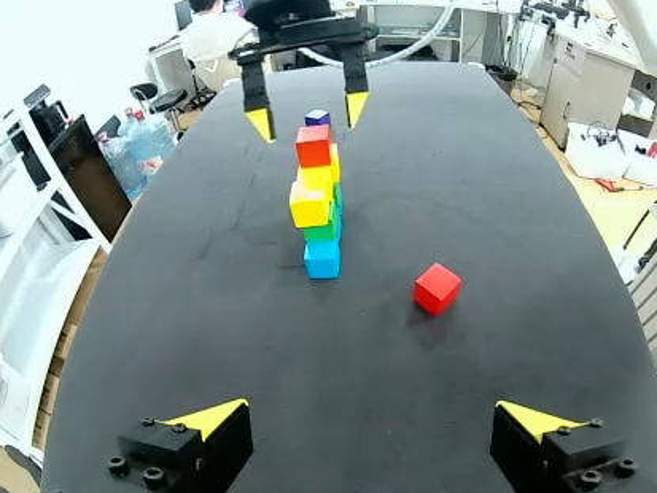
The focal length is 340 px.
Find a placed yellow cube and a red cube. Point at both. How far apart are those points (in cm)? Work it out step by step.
Placed yellow cube: pixel (311, 205), depth ≈ 28.1 cm
Red cube: pixel (438, 288), depth ≈ 29.2 cm
Gap in the image plane ≈ 13.2 cm
Depth gap = 29.2 - 28.1 = 1.1 cm
Distance = √(gap in the image plane² + depth gap²) = √(13.2² + 1.1²) = 13.2 cm
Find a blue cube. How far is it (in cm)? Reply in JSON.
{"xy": [320, 253], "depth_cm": 31.8}
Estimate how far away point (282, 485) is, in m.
0.222
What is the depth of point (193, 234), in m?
0.390
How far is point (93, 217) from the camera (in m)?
1.341
